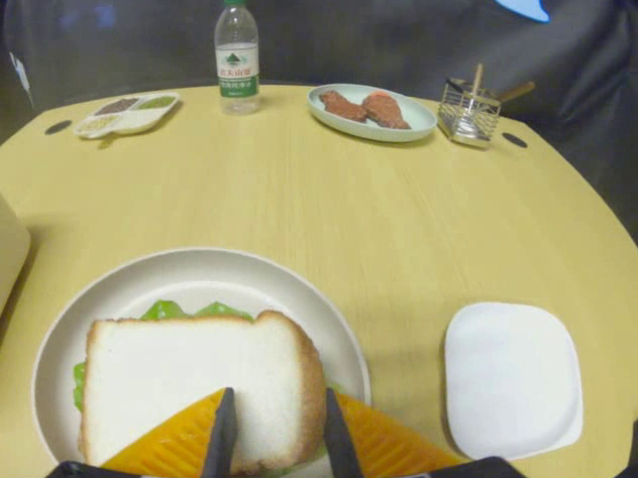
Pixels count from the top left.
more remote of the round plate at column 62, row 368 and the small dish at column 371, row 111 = The small dish
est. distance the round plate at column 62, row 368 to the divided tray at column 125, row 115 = 469 millimeters
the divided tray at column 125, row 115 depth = 445 millimeters
